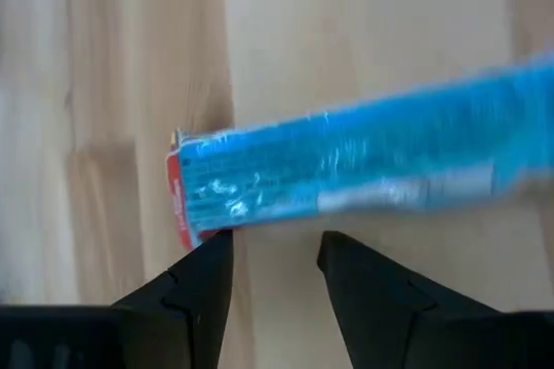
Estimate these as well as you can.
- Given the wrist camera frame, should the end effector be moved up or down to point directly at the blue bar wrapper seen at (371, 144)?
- Up
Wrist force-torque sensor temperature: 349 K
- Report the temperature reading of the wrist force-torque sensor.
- The wrist force-torque sensor temperature is 349 K.
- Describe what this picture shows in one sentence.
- A shiny blue package with a red end lies on a light wooden surface, with two black gripper fingers reaching in from the bottom edge.
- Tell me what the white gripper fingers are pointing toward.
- The gripper fingers are black, not white, and they point toward a shiny blue package.
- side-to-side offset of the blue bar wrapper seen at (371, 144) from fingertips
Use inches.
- Right by 0.9 inches
